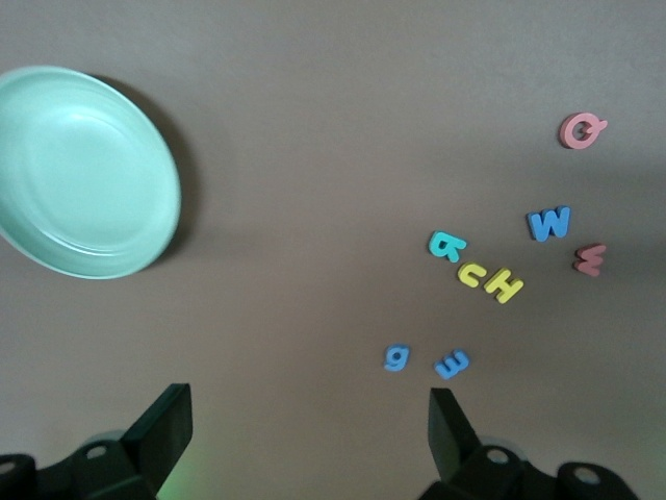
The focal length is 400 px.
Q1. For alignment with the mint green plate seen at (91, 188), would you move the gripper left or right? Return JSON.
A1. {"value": "left"}

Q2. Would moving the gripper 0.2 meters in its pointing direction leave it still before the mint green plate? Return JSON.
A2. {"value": true}

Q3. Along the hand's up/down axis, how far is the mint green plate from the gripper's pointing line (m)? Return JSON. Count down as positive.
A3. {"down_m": -0.107}

